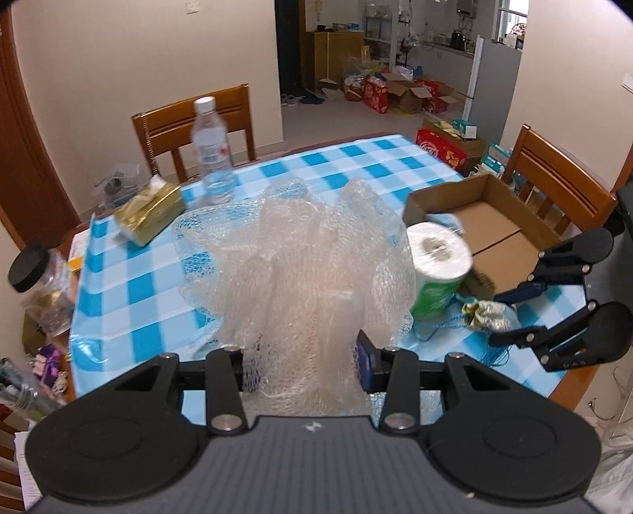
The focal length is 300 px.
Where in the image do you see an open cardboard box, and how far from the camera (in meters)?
(490, 222), 0.508 meters

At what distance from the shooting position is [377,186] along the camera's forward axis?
0.601 m

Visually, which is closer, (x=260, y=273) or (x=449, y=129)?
(x=260, y=273)

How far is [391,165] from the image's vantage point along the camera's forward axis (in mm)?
661

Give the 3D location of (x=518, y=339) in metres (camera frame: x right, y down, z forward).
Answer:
(0.167, 0.061, 0.193)

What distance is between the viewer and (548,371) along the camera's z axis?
0.154m

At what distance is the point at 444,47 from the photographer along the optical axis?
3207 millimetres

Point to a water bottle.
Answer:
[211, 154]

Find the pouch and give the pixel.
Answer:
[490, 312]

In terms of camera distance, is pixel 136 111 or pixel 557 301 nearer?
pixel 557 301

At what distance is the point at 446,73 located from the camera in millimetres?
3349

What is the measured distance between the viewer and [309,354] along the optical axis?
0.404ft

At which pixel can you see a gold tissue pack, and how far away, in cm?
[150, 218], 48.1 cm

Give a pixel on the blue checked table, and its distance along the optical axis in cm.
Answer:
(130, 285), 43.1 cm

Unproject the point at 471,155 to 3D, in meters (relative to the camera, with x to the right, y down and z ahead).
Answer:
(1.051, -0.730, 1.663)

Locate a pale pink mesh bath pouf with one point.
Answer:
[300,257]

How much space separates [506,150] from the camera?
1417 millimetres

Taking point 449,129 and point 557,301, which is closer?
point 557,301

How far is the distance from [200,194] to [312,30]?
143.94 inches

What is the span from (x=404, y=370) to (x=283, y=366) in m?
0.057

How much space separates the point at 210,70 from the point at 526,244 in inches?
76.55

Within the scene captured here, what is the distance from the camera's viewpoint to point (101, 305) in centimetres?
40.1

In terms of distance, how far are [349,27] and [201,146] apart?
3.775m
